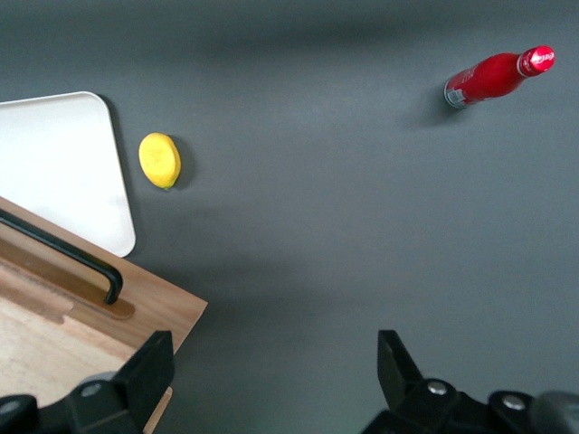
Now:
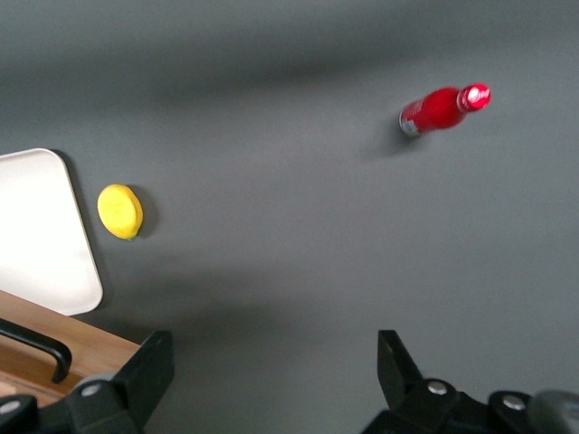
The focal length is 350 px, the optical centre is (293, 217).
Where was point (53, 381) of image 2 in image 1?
[106, 302]
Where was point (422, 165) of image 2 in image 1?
[462, 138]
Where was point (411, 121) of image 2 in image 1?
[458, 90]
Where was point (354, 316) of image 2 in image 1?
[379, 285]
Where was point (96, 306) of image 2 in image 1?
[128, 253]
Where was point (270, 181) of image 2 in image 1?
[310, 142]
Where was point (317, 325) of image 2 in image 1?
[343, 290]
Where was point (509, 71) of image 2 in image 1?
[564, 47]
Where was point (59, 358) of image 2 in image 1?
[113, 281]
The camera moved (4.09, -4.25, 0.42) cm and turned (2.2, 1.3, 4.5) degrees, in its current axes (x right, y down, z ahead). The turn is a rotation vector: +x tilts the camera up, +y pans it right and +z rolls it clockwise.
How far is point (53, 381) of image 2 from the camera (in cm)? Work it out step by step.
Match in image 1: (106, 302)
Lens distortion: small
With the camera's turn undone = (106, 302) rotated by (-2.2, -1.3, -4.5) degrees = (102, 333)
Disparity in x = 102 − 53 = 49 px
Pixels from centre = 102 − 293 = -191 px
Depth = (focal length × move right − pixels from centre × move ahead) / disparity = (350 × 4.09 − (-191) × 0.42) / 49 = (1431.5 − (-80.22)) / 49 = 1511.72 / 49 = 30.9 cm
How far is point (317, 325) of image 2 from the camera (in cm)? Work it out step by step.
Match in image 1: (343, 290)
Lens distortion: small
With the camera's turn undone = (343, 290) rotated by (-2.2, -1.3, -4.5) degrees = (341, 300)
Disparity in y = 300 − 325 = -25 px
Pixels from centre = 300 − 217 = 83 px
Depth = (focal length × move down − pixels from centre × move ahead) / disparity = (350 × (-4.25) − 83 × 0.42) / (-25) = (-1487.5 − 34.86) / (-25) = -1522.36 / (-25) = 60.9 cm
